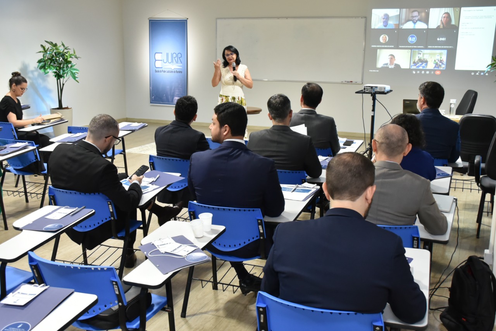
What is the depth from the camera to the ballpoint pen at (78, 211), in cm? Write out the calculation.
Opposite edges: (69, 214), (85, 206)
True size across the view ≈ 10.6 cm
Size in pixels = √((85 − 69)² + (214 − 206)²) = 18 px
Focal length ≈ 440 px
Distance from the camera = focal length × true size / size in pixels = 440 × 10.6 / 18 = 259.1 cm
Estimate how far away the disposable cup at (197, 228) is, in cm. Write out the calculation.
Opposite edges: (196, 219), (196, 238)
True size across the view ≈ 10.1 cm
Size in pixels = 238 − 219 = 19 px
Distance from the camera = focal length × true size / size in pixels = 440 × 10.1 / 19 = 233.9 cm
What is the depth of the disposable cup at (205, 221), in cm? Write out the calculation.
Opposite edges: (205, 212), (205, 231)
True size across the view ≈ 10.6 cm
Size in pixels = 231 − 212 = 19 px
Distance from the camera = focal length × true size / size in pixels = 440 × 10.6 / 19 = 245.5 cm
